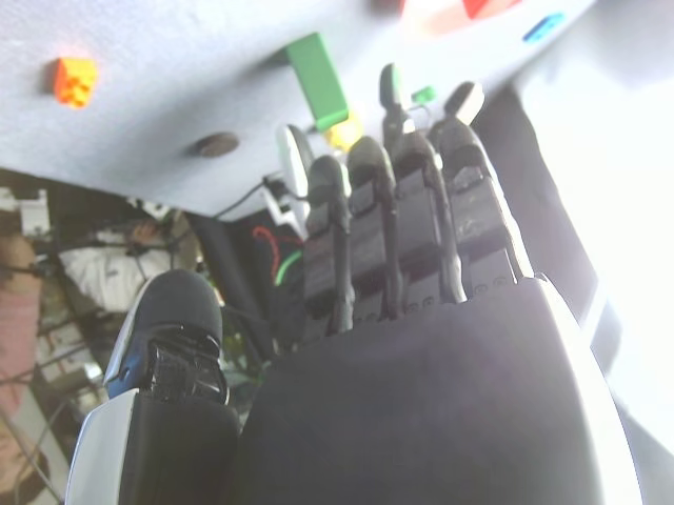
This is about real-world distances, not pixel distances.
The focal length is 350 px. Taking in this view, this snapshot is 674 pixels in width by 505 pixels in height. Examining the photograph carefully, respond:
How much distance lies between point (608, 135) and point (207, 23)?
53.6 cm

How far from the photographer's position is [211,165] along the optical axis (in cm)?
42.1

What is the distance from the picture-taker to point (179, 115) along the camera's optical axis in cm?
28.8

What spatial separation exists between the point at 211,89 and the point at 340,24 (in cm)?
11.1

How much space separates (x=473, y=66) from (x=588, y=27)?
0.146 metres

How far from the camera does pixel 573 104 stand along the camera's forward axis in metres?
0.508

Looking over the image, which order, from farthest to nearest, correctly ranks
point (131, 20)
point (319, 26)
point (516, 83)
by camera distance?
point (516, 83), point (319, 26), point (131, 20)

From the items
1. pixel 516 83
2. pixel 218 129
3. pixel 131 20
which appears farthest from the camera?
pixel 516 83

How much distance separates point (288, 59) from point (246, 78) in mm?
36

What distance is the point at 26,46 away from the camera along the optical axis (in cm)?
16.6

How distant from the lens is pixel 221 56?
238 mm

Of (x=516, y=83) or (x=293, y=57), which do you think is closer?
(x=293, y=57)

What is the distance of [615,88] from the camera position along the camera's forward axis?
445mm

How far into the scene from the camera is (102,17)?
0.559ft

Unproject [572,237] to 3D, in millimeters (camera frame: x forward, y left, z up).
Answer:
(661, -403, 60)

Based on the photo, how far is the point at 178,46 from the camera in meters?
0.213

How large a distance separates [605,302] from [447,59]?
558 millimetres

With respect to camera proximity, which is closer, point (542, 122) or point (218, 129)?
point (218, 129)

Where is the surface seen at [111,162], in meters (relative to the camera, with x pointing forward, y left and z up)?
(0.316, 0.229, 0.098)

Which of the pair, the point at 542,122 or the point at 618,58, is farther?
the point at 542,122

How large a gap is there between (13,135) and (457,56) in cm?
41.0

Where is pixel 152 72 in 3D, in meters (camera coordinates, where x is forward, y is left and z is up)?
(0.224, 0.136, 0.129)

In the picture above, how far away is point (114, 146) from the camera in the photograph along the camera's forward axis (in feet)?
0.964
